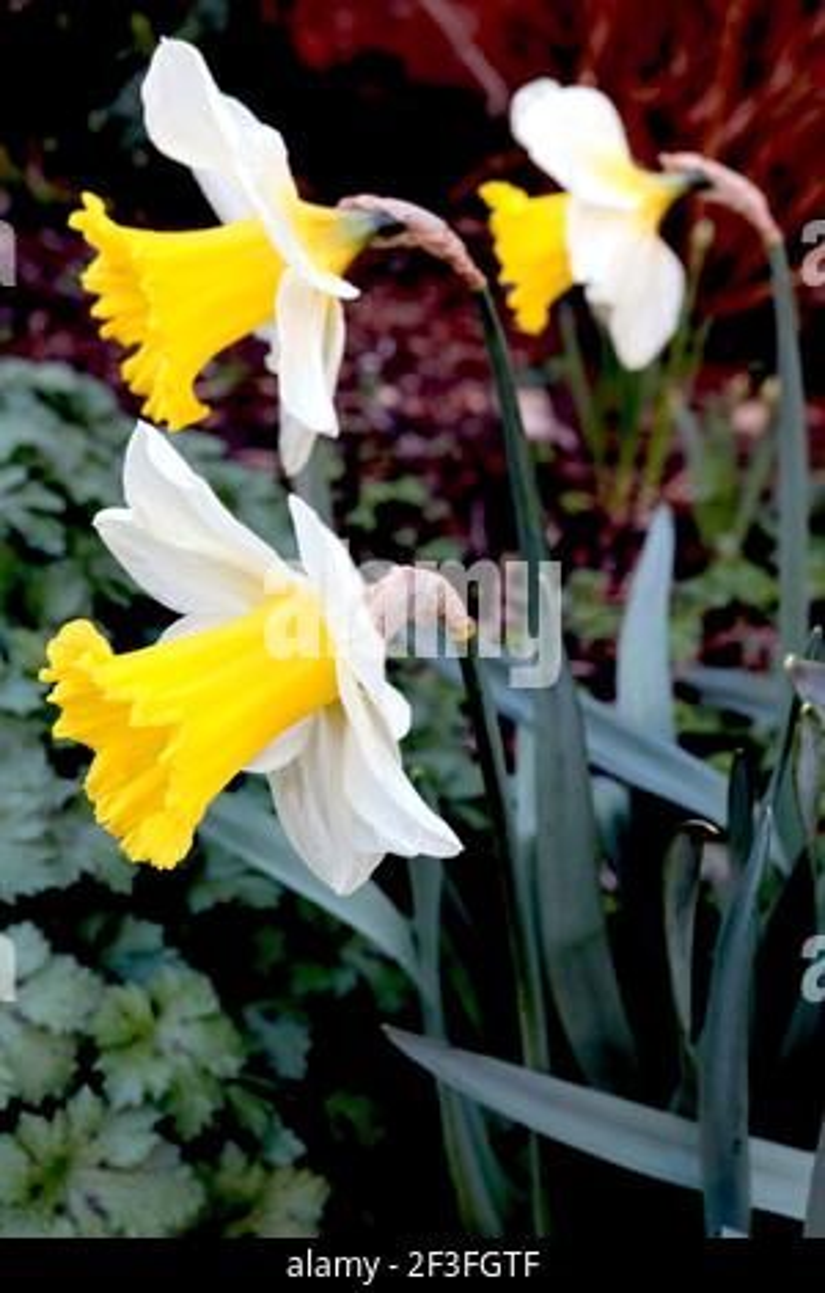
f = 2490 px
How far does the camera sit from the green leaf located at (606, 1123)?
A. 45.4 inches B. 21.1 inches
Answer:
B
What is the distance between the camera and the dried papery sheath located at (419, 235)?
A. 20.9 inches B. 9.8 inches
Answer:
A
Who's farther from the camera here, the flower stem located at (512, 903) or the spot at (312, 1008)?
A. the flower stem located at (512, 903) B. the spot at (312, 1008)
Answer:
B
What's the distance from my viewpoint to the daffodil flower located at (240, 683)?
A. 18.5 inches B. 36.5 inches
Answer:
A
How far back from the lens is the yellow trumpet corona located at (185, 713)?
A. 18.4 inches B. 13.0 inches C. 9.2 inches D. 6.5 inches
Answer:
A
